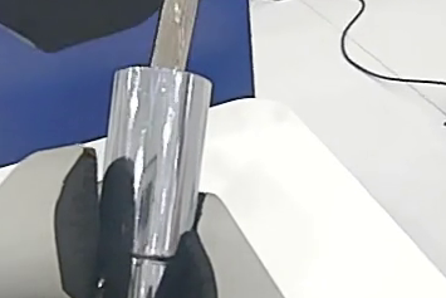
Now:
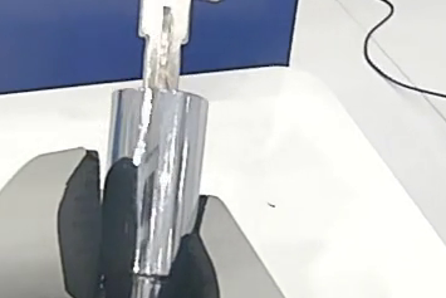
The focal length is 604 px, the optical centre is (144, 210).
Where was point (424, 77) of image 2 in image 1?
[405, 66]
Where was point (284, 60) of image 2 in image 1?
[249, 92]
